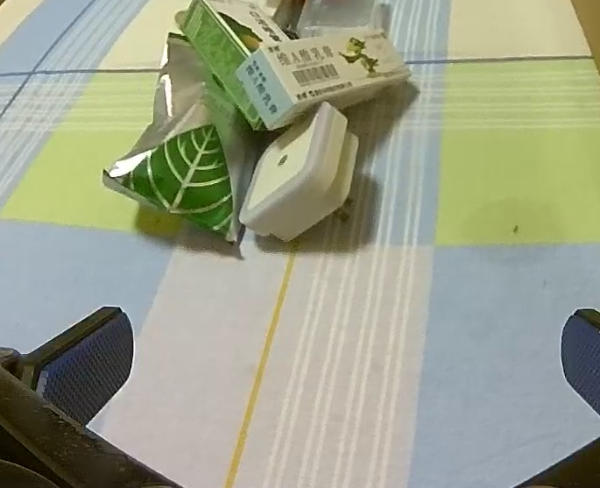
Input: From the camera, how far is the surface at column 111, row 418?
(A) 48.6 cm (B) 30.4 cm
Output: B
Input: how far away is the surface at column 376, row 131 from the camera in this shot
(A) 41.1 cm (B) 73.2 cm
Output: A
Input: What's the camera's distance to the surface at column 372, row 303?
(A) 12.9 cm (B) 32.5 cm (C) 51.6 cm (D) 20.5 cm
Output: B
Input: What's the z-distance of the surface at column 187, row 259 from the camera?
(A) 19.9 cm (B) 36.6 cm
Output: B
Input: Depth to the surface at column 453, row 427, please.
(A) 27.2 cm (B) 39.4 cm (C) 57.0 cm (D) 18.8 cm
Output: A
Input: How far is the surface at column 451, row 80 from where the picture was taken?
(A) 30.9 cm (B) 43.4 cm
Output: B
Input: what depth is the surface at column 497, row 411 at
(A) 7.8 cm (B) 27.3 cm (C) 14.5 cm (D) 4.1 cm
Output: B
